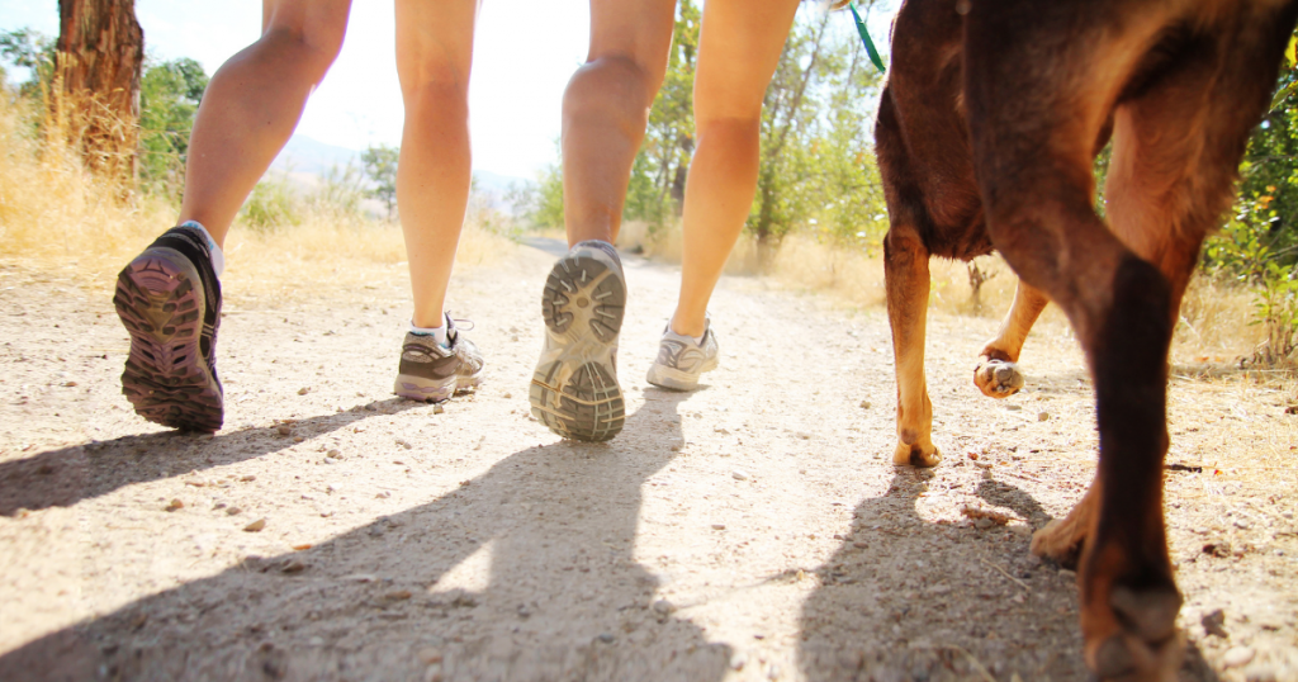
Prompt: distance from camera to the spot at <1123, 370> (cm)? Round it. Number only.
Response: 59

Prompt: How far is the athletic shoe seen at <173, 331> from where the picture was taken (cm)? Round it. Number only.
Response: 94

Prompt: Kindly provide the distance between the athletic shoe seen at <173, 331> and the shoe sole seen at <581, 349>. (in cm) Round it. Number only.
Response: 46

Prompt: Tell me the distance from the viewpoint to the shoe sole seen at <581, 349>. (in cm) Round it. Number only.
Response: 101

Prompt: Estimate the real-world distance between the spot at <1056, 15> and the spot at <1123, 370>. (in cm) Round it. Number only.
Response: 30

